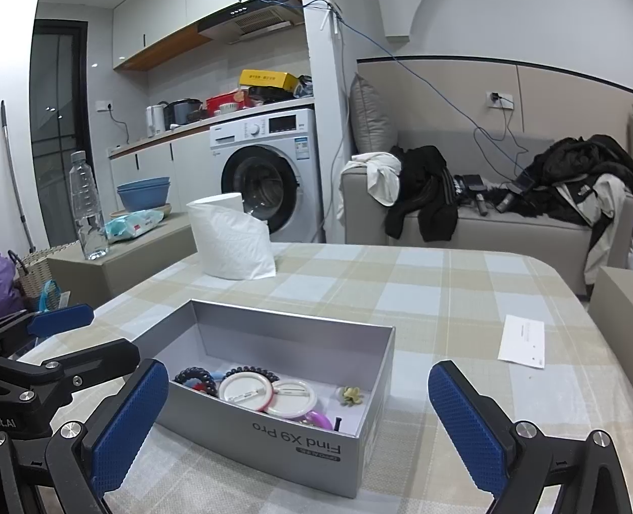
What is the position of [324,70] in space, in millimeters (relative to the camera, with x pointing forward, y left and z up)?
(1268, -45, 872)

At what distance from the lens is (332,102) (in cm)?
132.2

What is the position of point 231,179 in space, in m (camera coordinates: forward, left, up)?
(1.562, 0.442, 0.408)

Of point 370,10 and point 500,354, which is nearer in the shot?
point 500,354

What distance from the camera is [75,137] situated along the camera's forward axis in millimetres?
1692

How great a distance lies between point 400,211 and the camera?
1.16 meters

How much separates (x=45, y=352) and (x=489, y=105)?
2052 mm

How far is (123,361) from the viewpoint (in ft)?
0.40

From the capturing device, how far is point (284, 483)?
15.1 centimetres

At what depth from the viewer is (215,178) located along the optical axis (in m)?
1.60

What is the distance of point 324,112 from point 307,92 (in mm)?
176

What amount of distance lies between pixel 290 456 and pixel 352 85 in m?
1.53

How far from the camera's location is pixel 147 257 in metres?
0.55

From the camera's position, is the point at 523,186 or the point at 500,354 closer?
the point at 500,354

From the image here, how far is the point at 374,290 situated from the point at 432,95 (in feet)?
5.40

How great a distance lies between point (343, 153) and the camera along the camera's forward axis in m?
1.41

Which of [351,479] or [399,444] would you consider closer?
[351,479]

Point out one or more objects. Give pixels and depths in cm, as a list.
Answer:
- white card (520, 341): 25.3 cm
